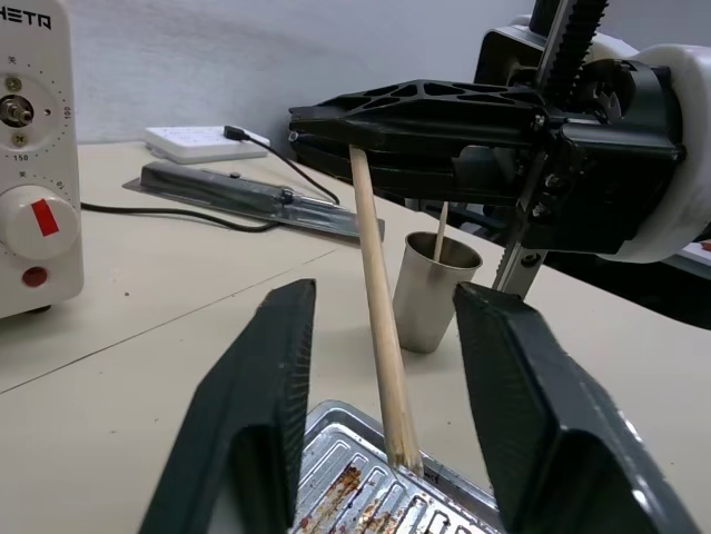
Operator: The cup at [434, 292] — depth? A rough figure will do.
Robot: 34 centimeters
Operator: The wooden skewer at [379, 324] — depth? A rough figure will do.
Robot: 9 centimeters
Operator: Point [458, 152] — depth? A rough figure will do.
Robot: 13 centimeters
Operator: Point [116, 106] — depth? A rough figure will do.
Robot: 63 centimeters
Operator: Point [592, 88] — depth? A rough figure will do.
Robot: 14 centimeters
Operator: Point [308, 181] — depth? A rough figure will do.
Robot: 74 centimeters
